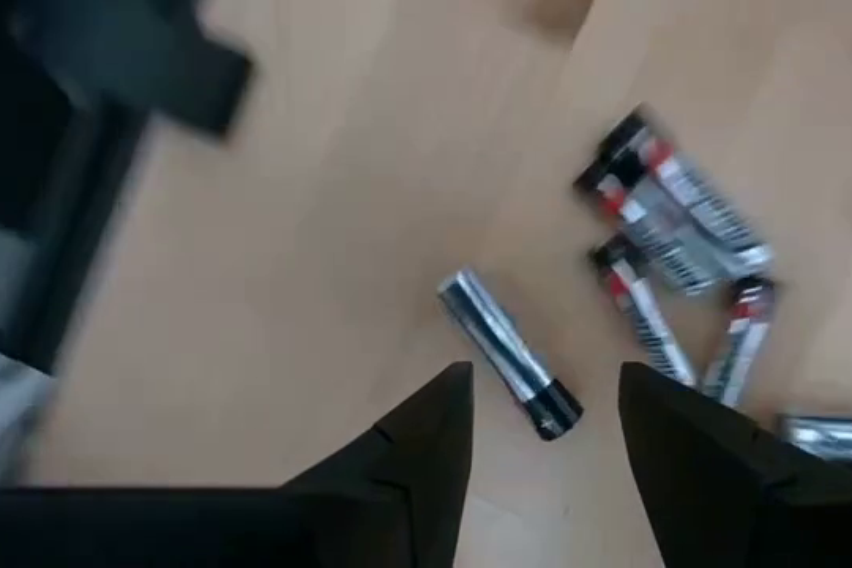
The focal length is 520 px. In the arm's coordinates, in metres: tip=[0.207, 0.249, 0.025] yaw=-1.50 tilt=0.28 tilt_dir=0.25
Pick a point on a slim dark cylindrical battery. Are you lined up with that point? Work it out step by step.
Slim dark cylindrical battery: at (545, 396)
Spot straight below the gripper: (543, 341)
Offset right in the picture ≈ 0.000 m
Offset up in the picture ≈ -0.013 m
Picture right, in the arm's axes = (cos(yaw), sin(yaw)) = (cos(-1.50), sin(-1.50)) = (0.071, -0.997)
Picture up, in the arm's axes = (-sin(yaw), cos(yaw)) = (0.997, 0.071)
Move = offset right · picture right + offset up · picture up = 0.000 · (0.071, -0.997) + (-0.013) · (0.997, 0.071) = (-0.013, -0.001) m
Goal = tip + move = (0.207, 0.249) + (-0.013, -0.001) = (0.194, 0.248) m
Distance to move = √((-0.013)² + (-0.001)²) = 0.013 m
Lined up (within 0.02 m)? 0.013 < 0.02, so yes
